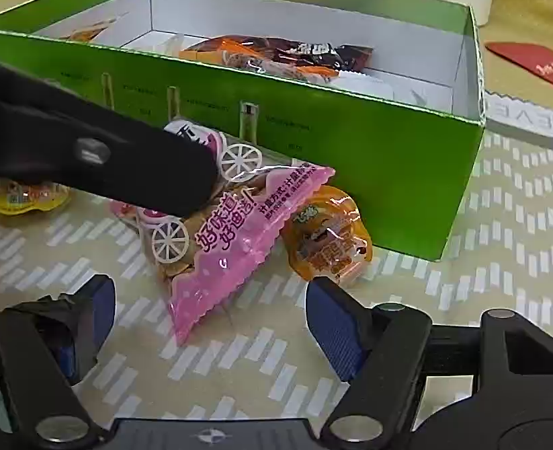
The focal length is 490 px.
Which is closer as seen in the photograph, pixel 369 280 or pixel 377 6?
pixel 369 280

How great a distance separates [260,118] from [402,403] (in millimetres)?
154

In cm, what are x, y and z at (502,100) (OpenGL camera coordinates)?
(18.5, 9.4, -36.8)

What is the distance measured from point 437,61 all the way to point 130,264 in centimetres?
28.0

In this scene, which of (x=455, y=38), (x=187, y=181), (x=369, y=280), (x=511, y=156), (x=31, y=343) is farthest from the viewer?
(x=455, y=38)

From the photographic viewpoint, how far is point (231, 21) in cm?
39.7

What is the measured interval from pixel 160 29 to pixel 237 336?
34.1cm

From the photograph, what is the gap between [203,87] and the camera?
0.669 ft

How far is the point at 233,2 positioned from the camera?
386 millimetres

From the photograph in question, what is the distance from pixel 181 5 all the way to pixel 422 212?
1.012 feet

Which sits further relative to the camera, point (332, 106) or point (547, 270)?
point (547, 270)

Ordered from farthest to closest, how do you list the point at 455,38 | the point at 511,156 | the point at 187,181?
the point at 455,38 → the point at 511,156 → the point at 187,181

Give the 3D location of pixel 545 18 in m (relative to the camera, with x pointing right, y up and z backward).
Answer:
(0.378, 0.264, -0.575)

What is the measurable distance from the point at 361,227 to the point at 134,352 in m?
0.102

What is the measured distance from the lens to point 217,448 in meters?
0.056

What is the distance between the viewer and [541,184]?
0.901 feet

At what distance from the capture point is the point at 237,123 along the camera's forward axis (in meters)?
0.209

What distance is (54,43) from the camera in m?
0.218

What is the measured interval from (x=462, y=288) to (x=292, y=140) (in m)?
0.097

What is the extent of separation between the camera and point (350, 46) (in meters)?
0.359

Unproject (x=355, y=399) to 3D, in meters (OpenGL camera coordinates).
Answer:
(0.012, -0.025, -0.070)

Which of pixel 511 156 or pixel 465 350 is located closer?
pixel 465 350

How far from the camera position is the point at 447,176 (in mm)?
190
